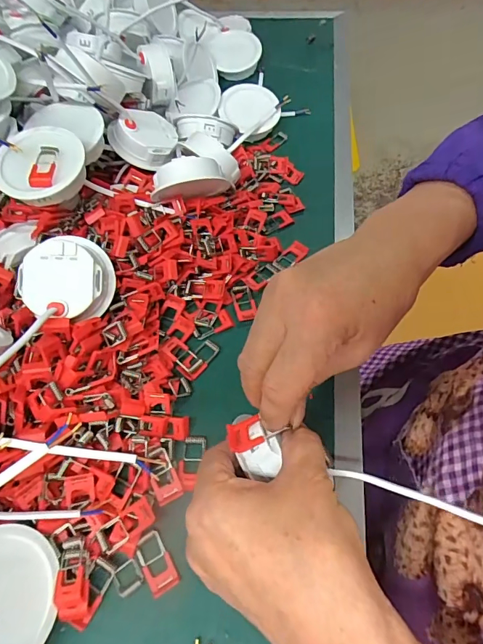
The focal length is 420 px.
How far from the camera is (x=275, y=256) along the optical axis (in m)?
0.401

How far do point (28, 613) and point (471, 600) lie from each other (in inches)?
10.16

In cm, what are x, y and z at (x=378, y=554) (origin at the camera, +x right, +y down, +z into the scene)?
(10.8, 18.1, 33.7)

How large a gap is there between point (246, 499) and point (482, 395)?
19.8cm

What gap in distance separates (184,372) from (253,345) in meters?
0.135

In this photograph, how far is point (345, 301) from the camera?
0.197 m

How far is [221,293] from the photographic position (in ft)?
1.191

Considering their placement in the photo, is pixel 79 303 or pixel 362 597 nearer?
pixel 362 597

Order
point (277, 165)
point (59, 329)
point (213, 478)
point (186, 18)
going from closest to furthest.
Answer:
point (213, 478) → point (59, 329) → point (277, 165) → point (186, 18)

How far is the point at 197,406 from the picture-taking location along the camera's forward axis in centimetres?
33.5

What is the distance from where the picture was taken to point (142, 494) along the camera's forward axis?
0.294 m

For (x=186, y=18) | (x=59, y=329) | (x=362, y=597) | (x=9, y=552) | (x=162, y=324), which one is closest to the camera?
(x=362, y=597)

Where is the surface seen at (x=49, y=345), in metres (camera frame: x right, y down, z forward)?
(-0.137, 0.017, 0.306)

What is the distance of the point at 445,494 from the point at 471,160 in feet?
0.716

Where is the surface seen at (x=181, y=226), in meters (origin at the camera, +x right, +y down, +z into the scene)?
(-0.055, -0.089, 0.387)

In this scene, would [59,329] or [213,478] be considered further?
[59,329]

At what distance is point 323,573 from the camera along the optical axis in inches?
6.60

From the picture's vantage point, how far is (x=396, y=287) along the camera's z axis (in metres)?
0.212

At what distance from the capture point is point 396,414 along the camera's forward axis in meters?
0.399

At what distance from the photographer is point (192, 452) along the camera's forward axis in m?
0.312

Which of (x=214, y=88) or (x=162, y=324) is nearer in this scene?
(x=162, y=324)

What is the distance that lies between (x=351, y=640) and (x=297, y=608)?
0.069 ft

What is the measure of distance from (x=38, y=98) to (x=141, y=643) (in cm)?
45.9
